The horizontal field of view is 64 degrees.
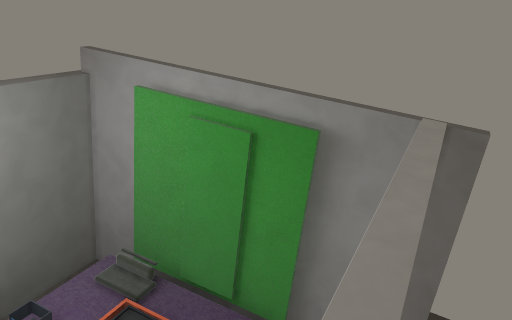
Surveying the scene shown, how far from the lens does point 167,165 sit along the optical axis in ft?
12.694

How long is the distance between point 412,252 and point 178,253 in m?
3.167

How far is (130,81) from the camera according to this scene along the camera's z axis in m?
4.047

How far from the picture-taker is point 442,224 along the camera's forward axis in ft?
10.165

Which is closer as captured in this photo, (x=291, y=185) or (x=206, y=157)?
(x=291, y=185)

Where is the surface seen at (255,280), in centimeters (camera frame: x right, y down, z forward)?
(-0.5, 110.8, 379.7)

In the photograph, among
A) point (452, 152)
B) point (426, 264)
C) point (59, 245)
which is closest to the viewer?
point (452, 152)

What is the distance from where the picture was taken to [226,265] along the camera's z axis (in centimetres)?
382.2

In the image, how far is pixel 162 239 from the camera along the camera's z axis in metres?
4.188

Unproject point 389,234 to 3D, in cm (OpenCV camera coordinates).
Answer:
(45.5, 25.4, 140.7)

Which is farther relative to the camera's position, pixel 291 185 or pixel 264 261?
pixel 264 261

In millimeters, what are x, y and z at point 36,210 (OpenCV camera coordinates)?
(-2189, 504, 4118)

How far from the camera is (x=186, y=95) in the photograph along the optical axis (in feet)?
12.461

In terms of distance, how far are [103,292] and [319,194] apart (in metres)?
2.018

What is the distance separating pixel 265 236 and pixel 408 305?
51.50 inches

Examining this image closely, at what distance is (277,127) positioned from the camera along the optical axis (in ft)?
10.640

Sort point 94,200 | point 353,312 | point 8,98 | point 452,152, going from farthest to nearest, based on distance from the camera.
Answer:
point 94,200 → point 8,98 → point 452,152 → point 353,312

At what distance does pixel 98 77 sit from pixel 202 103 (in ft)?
4.644

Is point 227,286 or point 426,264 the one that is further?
point 227,286

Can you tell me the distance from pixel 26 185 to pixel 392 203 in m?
3.572

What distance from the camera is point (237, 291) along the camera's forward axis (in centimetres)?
393.6

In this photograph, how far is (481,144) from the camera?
2.823 m

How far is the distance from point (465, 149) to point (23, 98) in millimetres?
3648
